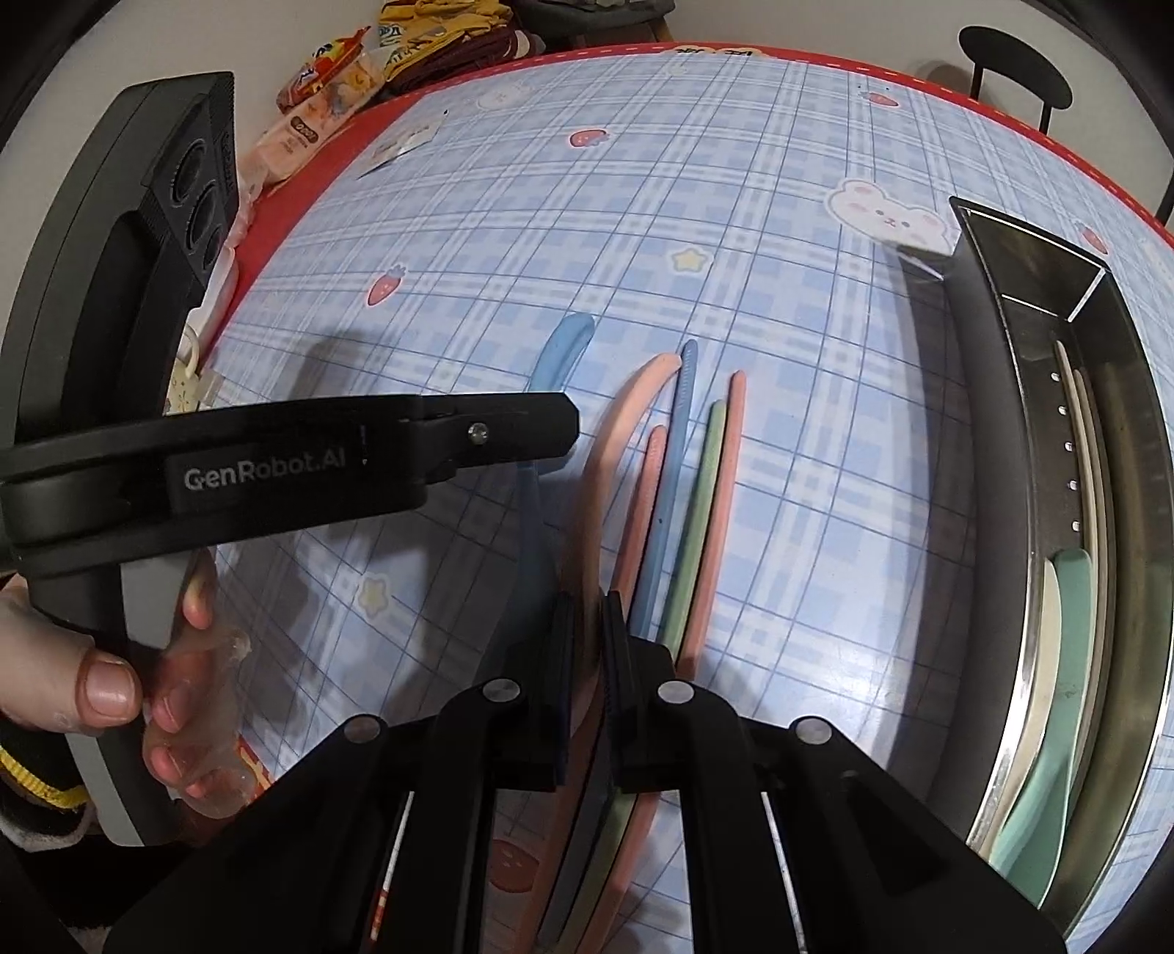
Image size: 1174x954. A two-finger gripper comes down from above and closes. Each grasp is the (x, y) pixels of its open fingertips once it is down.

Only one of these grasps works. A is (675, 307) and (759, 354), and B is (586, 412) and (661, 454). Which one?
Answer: B

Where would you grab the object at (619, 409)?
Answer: [[599, 387], [682, 421]]

